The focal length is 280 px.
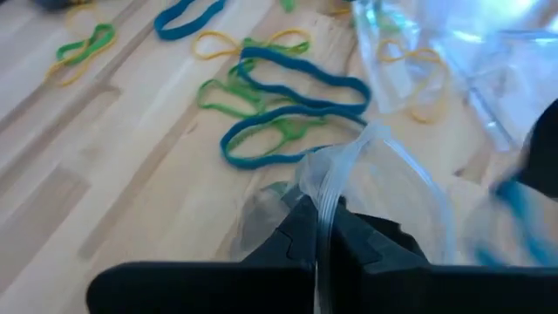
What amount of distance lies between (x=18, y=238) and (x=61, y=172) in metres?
0.064

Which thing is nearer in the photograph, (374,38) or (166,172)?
(166,172)

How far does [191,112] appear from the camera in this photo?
303 mm

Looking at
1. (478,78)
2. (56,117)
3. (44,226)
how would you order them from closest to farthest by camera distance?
(44,226) < (56,117) < (478,78)

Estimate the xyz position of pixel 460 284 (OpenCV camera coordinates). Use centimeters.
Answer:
(2.2, 1.5, 3.4)

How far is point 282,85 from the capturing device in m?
0.320

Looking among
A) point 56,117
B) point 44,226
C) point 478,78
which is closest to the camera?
point 44,226

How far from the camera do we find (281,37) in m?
0.357

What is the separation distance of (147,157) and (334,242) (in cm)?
25.2

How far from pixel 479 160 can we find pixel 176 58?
0.357m

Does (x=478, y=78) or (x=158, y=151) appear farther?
(x=478, y=78)

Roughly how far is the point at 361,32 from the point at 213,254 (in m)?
0.312

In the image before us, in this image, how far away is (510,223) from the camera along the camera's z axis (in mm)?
264

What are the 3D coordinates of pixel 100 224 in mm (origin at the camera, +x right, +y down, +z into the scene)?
(-161, 58, 249)

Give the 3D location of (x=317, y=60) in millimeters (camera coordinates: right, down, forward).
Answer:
(44, -120, 343)

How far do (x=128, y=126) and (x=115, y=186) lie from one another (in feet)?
0.219

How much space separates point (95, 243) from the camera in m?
0.242

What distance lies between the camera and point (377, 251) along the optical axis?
2.46 inches

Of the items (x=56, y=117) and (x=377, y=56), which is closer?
(x=56, y=117)

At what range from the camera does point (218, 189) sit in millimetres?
268

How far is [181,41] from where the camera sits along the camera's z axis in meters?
0.348

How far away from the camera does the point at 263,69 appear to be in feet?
1.092

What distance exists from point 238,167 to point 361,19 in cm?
25.2
